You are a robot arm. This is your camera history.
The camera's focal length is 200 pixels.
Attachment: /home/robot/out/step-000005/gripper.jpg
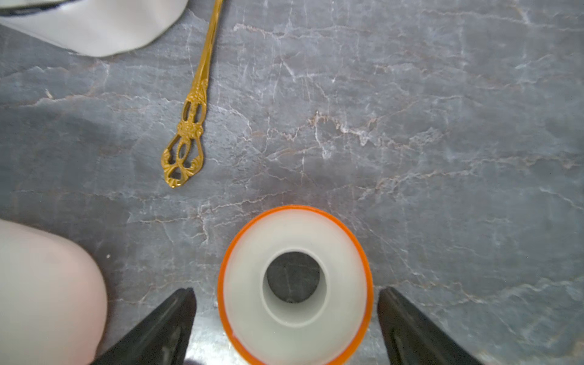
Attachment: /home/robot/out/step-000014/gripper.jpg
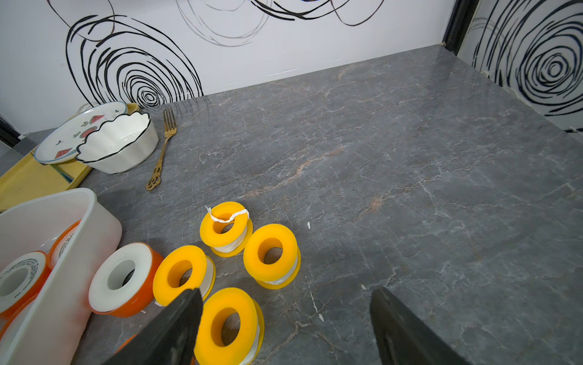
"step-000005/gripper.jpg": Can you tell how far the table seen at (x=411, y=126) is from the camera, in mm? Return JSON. {"answer_mm": 129}
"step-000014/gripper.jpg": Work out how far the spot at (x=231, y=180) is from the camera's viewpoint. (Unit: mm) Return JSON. {"answer_mm": 320}
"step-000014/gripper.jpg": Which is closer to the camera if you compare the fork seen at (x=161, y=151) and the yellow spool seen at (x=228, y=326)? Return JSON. {"answer": "yellow spool"}
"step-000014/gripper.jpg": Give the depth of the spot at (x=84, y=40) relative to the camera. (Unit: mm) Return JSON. {"answer_mm": 464}
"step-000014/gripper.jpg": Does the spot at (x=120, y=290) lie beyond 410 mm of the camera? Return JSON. {"answer": false}
